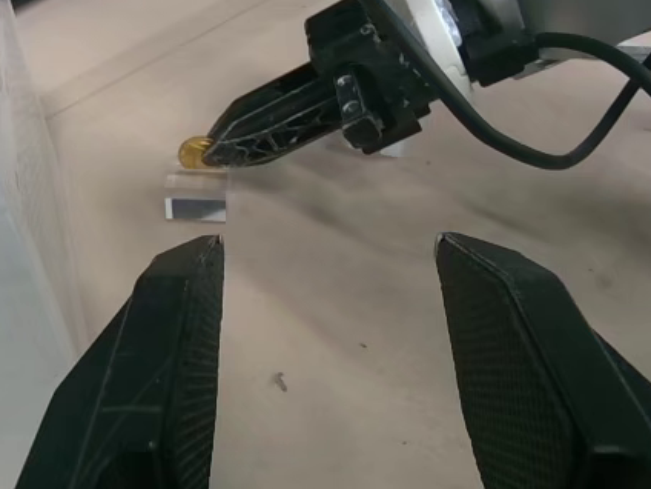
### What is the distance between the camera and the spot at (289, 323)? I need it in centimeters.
25.5 centimeters.

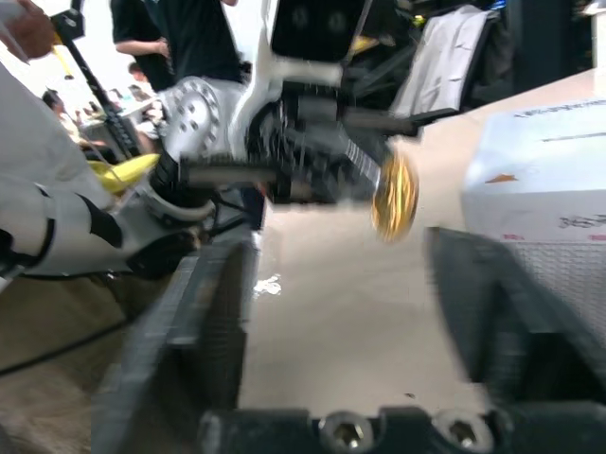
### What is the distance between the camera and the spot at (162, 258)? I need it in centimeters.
34.6 centimeters.

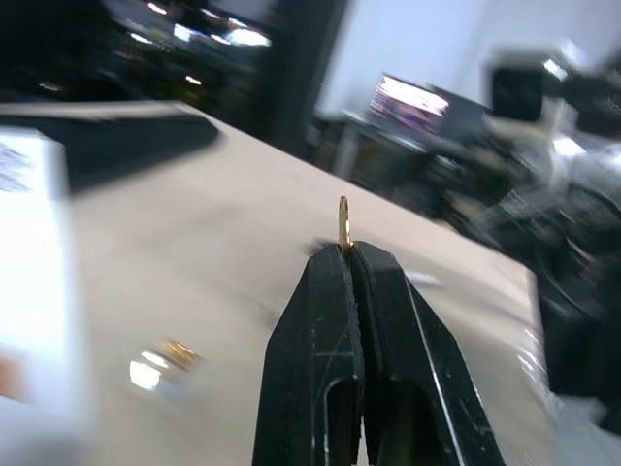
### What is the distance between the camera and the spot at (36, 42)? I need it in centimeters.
84.4 centimeters.

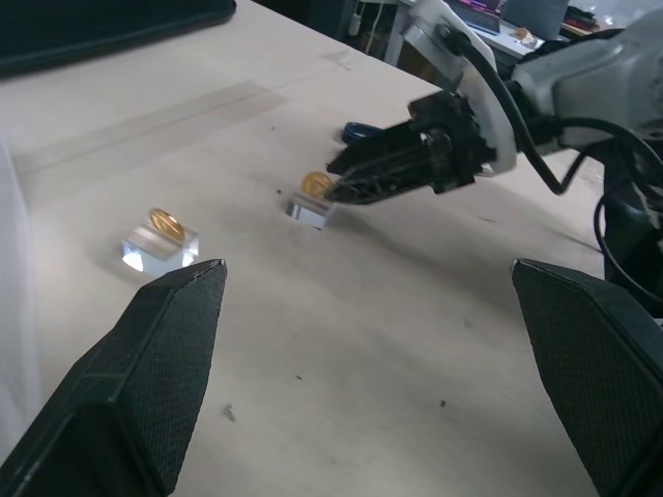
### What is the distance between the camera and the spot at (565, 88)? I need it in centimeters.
23.2 centimeters.

